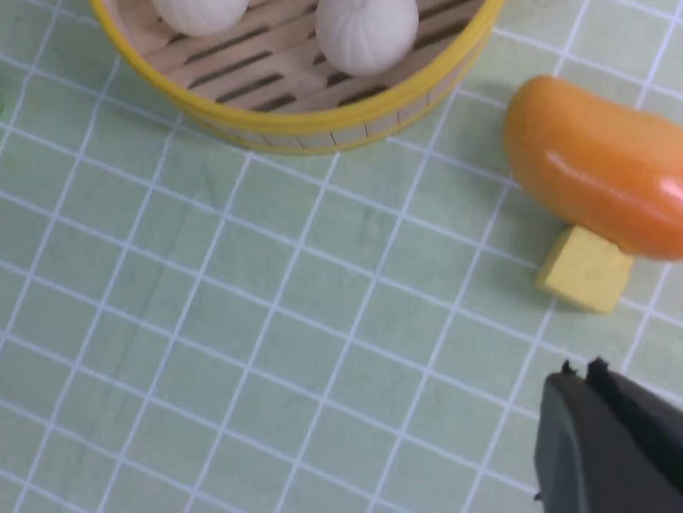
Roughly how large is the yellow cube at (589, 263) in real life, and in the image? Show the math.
True size ≈ 3.7 cm
Edge pixels: (570, 302), (602, 238)
Apparent size = √((602 − 570)² + (302 − 238)²) = 72 px
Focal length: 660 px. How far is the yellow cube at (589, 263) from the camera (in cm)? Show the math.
Distance = focal length × true size ÷ apparent size = 660 × 3.7 ÷ 72 = 33.9 cm
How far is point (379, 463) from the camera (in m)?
0.388
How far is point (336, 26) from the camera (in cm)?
33.7
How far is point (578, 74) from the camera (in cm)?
37.8
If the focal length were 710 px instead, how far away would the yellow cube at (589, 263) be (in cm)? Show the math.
Distance = focal length × true size ÷ apparent size = 710 × 3.7 ÷ 72 = 36.5 cm
